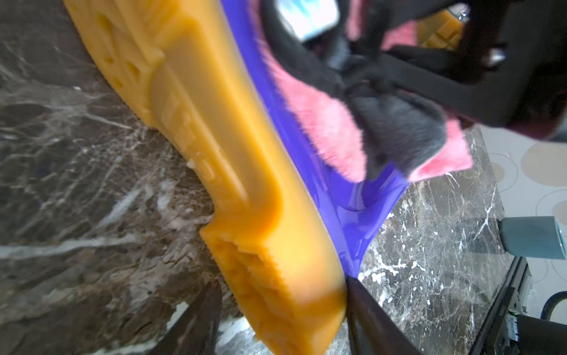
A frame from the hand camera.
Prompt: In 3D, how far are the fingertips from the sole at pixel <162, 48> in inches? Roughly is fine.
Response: 4

